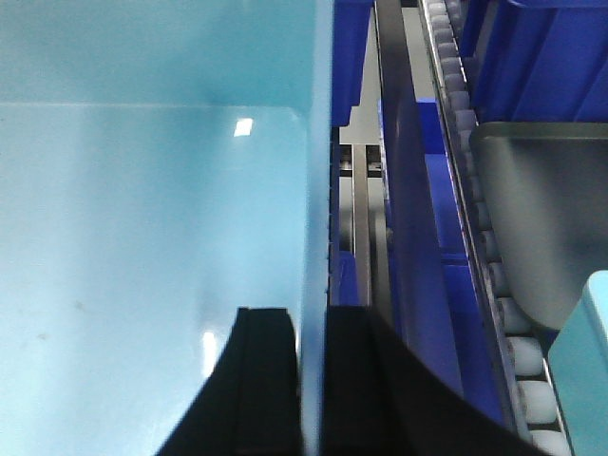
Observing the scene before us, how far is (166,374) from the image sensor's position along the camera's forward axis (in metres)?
0.21

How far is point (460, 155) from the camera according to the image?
509mm

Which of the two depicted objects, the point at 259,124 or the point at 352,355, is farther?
the point at 259,124

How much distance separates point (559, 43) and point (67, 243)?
449mm

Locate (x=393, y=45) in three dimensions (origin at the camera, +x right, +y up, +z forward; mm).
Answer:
(115, 215, 605)

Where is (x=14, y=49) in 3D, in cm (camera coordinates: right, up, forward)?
(-14.3, 8.1, 23.5)

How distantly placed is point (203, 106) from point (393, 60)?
1.335 ft

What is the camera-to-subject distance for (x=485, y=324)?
40.0cm

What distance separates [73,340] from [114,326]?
2.4 cm

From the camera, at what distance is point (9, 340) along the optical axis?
9.04 inches

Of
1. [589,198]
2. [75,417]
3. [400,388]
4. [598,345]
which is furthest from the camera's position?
[589,198]

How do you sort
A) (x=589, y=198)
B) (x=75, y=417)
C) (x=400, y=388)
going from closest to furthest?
(x=400, y=388)
(x=75, y=417)
(x=589, y=198)

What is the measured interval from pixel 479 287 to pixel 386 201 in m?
0.11

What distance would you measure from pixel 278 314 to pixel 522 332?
0.34 metres

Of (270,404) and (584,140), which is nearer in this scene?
(270,404)

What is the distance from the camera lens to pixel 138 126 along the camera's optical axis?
9.03 inches

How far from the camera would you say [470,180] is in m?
0.48

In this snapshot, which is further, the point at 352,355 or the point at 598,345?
the point at 598,345

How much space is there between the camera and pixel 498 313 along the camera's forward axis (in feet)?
1.30

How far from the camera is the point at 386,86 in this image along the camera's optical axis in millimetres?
550

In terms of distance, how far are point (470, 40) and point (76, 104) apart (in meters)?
0.47

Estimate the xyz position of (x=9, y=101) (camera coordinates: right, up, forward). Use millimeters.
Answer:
(-149, 57, 241)

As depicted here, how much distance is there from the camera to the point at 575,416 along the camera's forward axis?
32.8 cm
